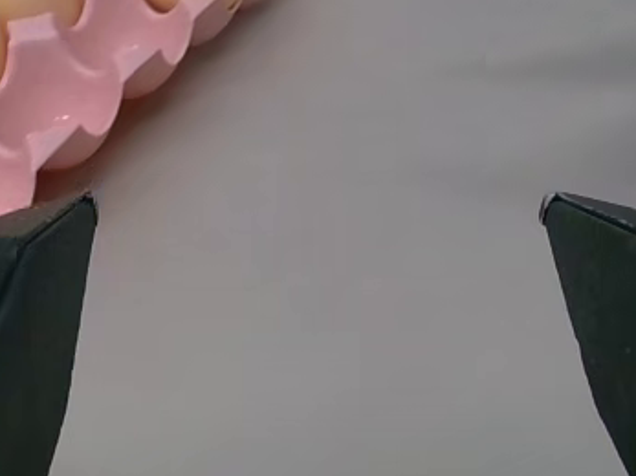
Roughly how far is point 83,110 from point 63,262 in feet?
0.56

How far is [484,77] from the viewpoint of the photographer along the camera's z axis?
0.960 ft

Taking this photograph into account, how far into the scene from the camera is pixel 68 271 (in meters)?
0.09

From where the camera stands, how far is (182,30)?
0.847 ft

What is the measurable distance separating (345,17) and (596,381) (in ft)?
0.85

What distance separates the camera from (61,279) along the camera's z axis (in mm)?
84

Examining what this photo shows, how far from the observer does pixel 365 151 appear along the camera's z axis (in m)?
0.26

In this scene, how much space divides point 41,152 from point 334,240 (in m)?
0.09

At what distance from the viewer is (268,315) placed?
0.665 ft

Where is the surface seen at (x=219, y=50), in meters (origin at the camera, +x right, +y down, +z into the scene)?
(-0.043, -0.081, 0.304)

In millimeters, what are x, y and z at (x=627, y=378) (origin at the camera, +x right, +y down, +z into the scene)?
(35, 16, 87)

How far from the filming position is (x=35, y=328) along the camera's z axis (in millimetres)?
74

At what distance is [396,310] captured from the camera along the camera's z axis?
206 mm

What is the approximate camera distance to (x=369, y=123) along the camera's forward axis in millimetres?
269

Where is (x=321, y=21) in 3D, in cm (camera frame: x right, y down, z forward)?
(0.1, -9.9, 32.3)
